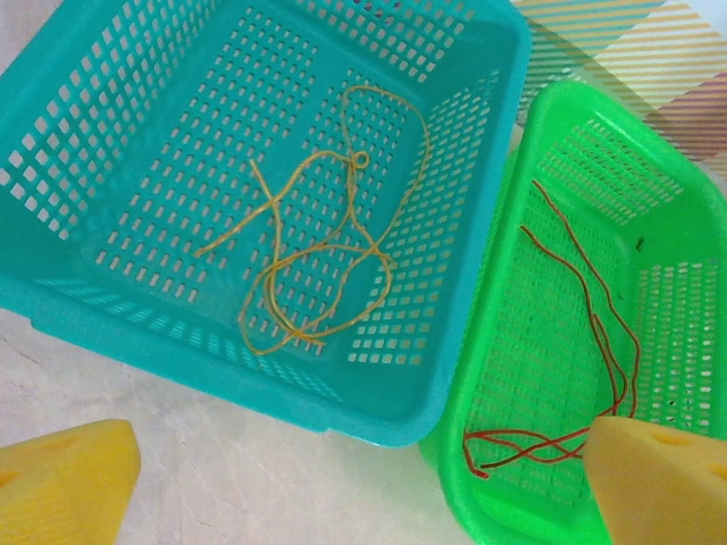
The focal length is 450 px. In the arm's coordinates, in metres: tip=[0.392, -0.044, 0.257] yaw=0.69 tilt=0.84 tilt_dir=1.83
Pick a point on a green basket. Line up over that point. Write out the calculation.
Green basket: at (517, 192)
Going straight down, the gripper lands at: (209, 419)
Gap right in the image: about 0.184 m
Gap up in the image: about 0.154 m
Image right, in the arm's axes = (cos(yaw), sin(yaw)) = (cos(0.69), sin(0.69)) = (0.771, 0.637)
Image up, in the arm's axes = (-sin(yaw), cos(yaw)) = (-0.637, 0.771)
Move = gap right * image right + gap up * image up = 0.184 * (0.771, 0.637) + 0.154 * (-0.637, 0.771) = (0.044, 0.236) m
Goal = tip + move = (0.392, -0.044) + (0.044, 0.236) = (0.436, 0.192) m
Length of the move = sqrt(0.044^2 + 0.236^2) = 0.240 m
Already lined up (within 0.02 m)? 0.240 >= 0.02, so no
